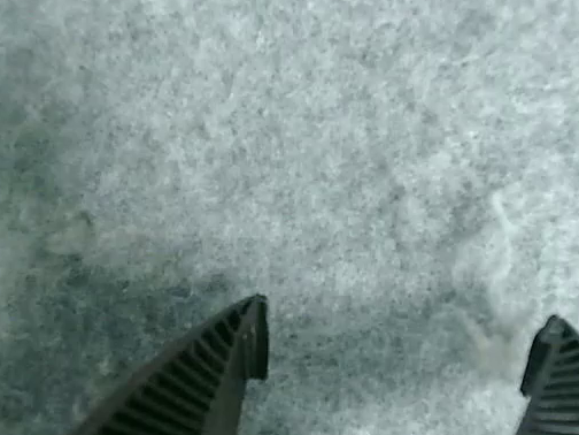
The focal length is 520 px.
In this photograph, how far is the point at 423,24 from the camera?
0.135 metres

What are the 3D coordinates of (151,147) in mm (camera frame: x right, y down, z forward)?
(-37, -19, 141)

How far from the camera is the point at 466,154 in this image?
5.15 inches

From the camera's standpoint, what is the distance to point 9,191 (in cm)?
14.4

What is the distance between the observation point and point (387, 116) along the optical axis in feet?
0.440

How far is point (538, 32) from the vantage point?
0.433 feet

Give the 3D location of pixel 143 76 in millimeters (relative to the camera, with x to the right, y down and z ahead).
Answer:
(-40, -38, 143)

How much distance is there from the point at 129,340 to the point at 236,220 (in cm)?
4.1

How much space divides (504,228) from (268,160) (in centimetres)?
6.3

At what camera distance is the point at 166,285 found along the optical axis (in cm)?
13.6

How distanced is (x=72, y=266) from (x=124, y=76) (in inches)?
2.09

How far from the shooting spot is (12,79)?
0.148m

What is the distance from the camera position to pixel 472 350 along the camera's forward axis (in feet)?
0.412

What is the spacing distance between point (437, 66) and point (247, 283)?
75 millimetres

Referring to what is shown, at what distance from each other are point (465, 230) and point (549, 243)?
0.067 feet

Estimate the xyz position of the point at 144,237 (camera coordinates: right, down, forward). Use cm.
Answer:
(-3.8, 0.5, 13.8)

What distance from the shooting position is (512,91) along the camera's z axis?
131 mm

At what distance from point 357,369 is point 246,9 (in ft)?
0.326
